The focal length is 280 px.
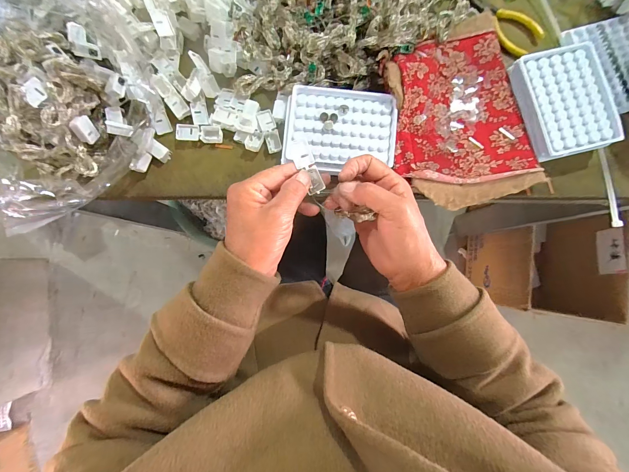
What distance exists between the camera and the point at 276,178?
264 millimetres

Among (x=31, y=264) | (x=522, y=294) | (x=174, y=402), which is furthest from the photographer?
(x=31, y=264)

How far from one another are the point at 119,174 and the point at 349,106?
0.297 m

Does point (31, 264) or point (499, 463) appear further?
point (31, 264)

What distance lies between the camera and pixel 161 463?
6.65 inches

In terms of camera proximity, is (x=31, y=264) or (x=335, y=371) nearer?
(x=335, y=371)

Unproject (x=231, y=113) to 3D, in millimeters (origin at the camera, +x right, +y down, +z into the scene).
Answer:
(-104, -154, 353)

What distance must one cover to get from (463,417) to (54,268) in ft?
4.322

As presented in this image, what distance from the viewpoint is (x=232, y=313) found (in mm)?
243

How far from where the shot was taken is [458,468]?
17.3 centimetres

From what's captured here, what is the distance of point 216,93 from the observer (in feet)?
1.177

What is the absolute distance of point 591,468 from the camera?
0.659ft

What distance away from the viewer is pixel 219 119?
35.3cm

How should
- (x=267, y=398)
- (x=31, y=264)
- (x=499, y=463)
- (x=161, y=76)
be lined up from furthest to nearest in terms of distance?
(x=31, y=264), (x=161, y=76), (x=267, y=398), (x=499, y=463)

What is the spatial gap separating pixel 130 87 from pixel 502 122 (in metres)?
0.465

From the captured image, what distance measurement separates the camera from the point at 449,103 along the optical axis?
35.7 centimetres

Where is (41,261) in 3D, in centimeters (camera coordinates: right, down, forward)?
(-94.6, 8.9, 97.1)

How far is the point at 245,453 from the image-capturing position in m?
0.183

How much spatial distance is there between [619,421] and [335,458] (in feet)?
4.585

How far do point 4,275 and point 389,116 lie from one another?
1163 millimetres

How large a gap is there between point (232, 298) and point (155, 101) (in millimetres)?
282

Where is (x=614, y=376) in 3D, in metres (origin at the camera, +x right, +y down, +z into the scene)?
(1.052, 0.491, 0.982)

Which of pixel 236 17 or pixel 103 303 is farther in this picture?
pixel 103 303
